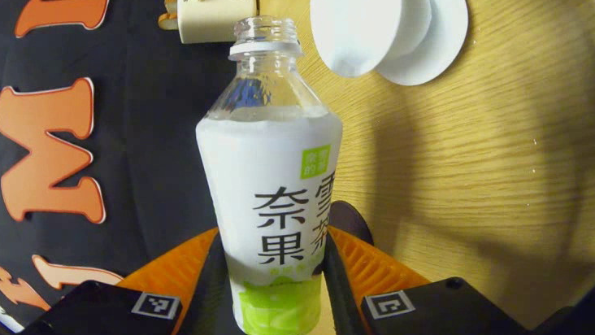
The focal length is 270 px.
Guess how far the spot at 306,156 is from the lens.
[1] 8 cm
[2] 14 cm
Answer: [1]
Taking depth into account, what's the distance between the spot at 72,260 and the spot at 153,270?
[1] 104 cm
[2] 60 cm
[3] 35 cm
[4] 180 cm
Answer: [2]
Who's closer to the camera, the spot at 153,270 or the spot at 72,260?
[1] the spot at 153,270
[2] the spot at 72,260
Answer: [1]
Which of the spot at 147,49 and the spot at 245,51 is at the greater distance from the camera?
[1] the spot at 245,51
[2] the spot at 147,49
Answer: [2]
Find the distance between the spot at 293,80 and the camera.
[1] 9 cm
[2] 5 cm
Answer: [1]
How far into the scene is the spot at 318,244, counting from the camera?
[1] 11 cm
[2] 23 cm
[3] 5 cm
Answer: [1]
